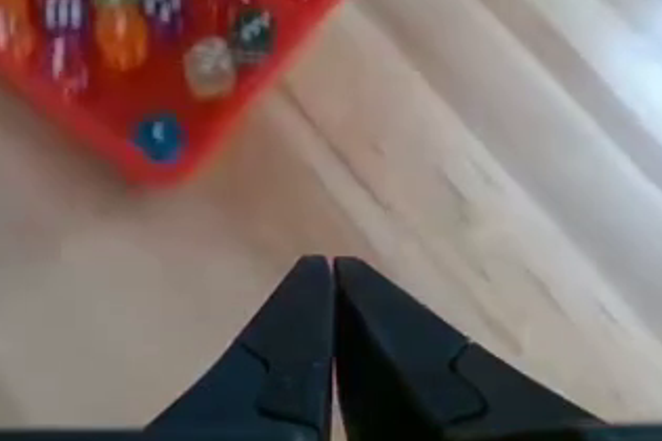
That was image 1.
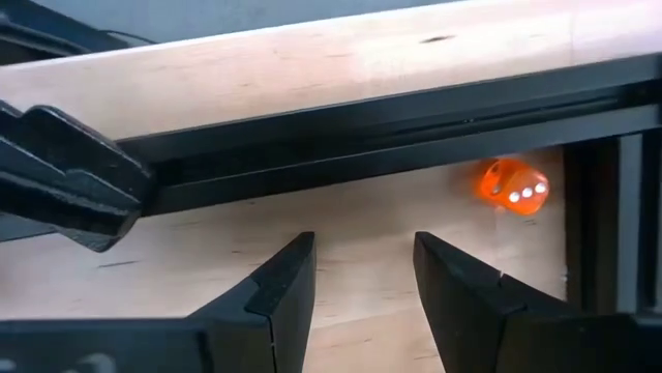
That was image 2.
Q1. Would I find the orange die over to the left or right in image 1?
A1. Left.

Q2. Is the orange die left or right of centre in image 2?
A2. Right.

